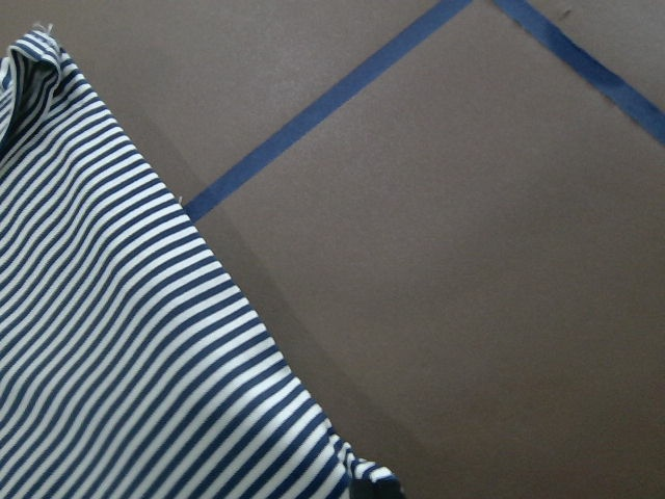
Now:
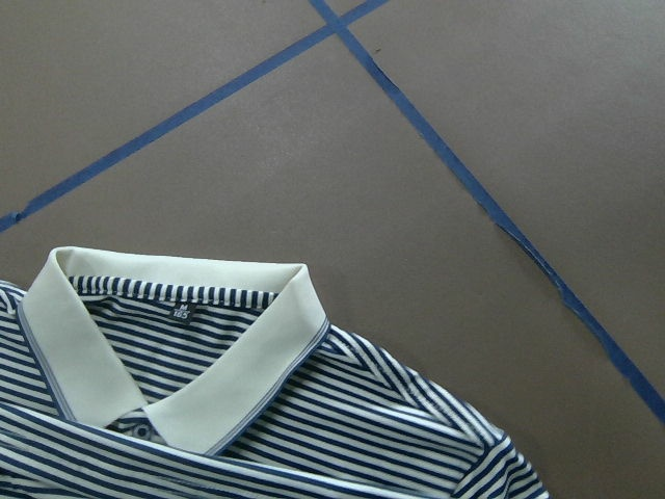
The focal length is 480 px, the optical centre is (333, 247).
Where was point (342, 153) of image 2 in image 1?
[526, 207]
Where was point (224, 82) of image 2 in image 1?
[304, 104]
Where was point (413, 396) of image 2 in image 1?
out of view
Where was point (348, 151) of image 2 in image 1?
[537, 202]
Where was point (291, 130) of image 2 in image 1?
[427, 174]
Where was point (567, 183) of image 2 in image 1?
out of view
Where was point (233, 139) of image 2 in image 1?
[330, 201]
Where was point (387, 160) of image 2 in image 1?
[614, 213]
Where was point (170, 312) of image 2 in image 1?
out of view
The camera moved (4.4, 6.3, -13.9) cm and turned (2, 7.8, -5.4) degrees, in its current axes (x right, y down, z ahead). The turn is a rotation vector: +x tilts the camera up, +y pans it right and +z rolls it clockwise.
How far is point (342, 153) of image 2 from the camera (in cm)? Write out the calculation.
In image 1: (526, 207)
Lens distortion: small
Without the rotation = (526, 207) rotated by (-2, -7.8, 5.4) degrees = (455, 240)
Disparity in x = 455 - 342 = 113 px
Pixels from centre = 455 - 333 = 122 px
Depth = (focal length × move right - pixels from centre × move ahead) / disparity = (480 × 4.4 - 122 × (-13.9)) / 113 = (2112 - (-1695.8)) / 113 = 3807.8 / 113 = 33.7 cm
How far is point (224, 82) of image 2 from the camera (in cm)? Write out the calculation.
In image 1: (304, 104)
Lens distortion: small
Without the rotation = (304, 104) rotated by (-2, -7.8, 5.4) degrees = (251, 115)
Disparity in y = 115 - 82 = 33 px
Pixels from centre = 115 - 247 = -132 px
Depth = (focal length × move down - pixels from centre × move ahead) / disparity = (480 × 6.3 - (-132) × (-13.9)) / 33 = (3024 - 1834.8) / 33 = 1189.2 / 33 = 36.0 cm
